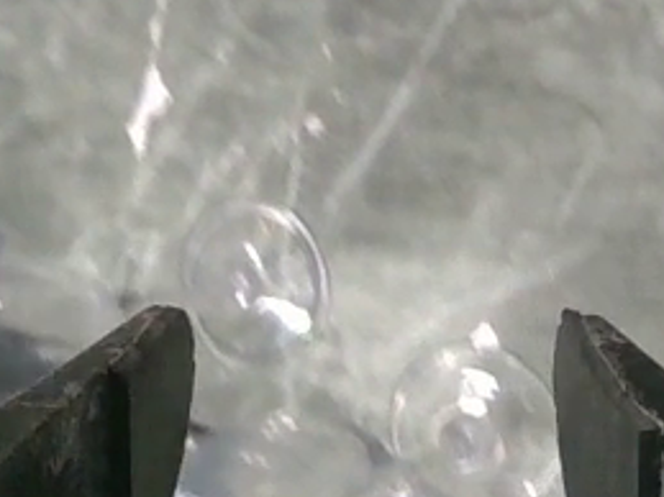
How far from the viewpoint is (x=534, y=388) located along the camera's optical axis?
1.298ft

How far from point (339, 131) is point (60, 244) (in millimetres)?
152

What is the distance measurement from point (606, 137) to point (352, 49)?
0.105 meters

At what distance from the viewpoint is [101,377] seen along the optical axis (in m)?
0.111

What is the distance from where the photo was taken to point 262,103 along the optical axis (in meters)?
0.445

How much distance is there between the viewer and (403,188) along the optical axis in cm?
41.5

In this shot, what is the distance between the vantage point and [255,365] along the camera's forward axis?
1.499ft

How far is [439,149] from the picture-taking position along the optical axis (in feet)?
1.334

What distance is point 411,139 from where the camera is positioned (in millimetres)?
412

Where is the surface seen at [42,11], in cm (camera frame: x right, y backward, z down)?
(-12.8, -50.1, -10.6)

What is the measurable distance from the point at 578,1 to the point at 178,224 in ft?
0.630

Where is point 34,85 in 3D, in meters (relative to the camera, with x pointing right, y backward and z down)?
(-0.132, -0.507, -0.074)

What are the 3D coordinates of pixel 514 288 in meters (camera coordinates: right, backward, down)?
(0.066, -0.396, 0.014)

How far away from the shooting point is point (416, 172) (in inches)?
16.23

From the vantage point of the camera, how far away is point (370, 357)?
429 mm
